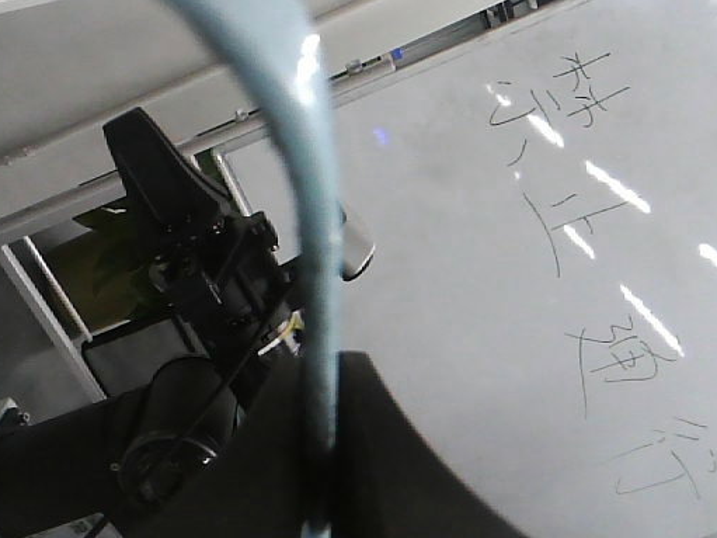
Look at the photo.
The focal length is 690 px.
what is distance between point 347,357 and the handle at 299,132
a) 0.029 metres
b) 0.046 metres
b

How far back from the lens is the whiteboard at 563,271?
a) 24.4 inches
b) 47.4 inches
b

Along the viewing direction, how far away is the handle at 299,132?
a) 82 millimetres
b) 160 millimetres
a

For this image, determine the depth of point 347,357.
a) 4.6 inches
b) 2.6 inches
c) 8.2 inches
a

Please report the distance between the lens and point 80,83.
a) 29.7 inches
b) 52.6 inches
b

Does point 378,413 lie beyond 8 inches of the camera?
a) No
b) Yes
a

